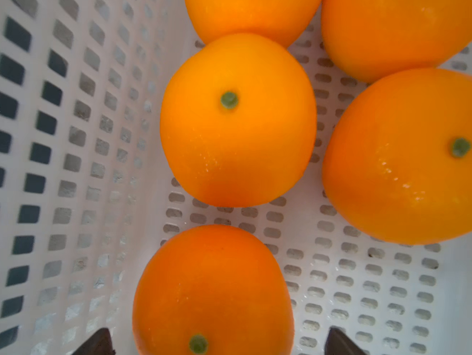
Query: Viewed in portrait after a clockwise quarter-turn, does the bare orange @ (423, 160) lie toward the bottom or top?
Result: Bottom
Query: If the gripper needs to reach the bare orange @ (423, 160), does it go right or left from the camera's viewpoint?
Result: Right
